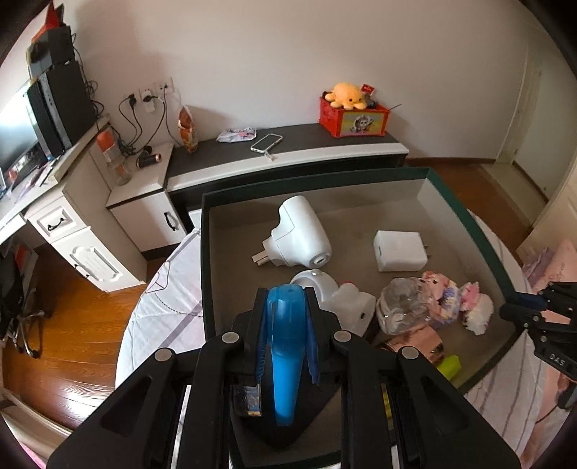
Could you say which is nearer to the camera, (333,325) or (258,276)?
(333,325)

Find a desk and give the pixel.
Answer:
[53, 217]

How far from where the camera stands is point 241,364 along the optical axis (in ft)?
0.22

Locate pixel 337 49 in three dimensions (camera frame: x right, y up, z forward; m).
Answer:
(0.277, 0.955, 0.802)

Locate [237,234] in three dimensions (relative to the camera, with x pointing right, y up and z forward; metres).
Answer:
(-0.049, 0.003, 0.233)

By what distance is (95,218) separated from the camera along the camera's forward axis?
643 millimetres

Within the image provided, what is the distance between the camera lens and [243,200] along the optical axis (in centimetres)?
21.5

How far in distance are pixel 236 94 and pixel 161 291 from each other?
3.373ft

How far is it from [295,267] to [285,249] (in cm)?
3.3

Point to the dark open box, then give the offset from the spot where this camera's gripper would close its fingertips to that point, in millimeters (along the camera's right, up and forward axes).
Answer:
[207,252], offset (-62, 22, 45)

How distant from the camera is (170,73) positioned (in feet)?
2.31

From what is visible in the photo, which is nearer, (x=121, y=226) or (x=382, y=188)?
(x=382, y=188)

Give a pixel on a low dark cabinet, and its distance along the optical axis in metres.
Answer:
(288, 151), 0.922 metres

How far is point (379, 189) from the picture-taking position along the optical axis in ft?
0.82

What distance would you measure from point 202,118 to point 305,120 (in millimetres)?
555

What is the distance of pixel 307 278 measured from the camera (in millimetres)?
160

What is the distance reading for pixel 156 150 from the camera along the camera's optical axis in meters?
0.93

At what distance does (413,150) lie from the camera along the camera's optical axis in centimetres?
146.6

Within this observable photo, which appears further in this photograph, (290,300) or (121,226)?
(121,226)

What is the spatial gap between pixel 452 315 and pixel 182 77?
3.864ft
